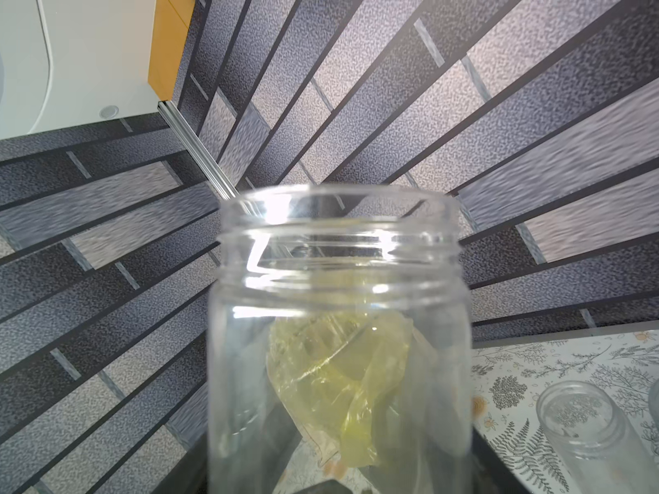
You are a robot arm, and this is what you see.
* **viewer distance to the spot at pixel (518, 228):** 0.476 m
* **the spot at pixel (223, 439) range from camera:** 0.065 m
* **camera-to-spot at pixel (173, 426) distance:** 0.621 m
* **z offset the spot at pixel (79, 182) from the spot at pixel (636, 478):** 0.467 m
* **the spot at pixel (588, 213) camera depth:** 0.409 m
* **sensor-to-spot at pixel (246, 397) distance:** 0.061 m
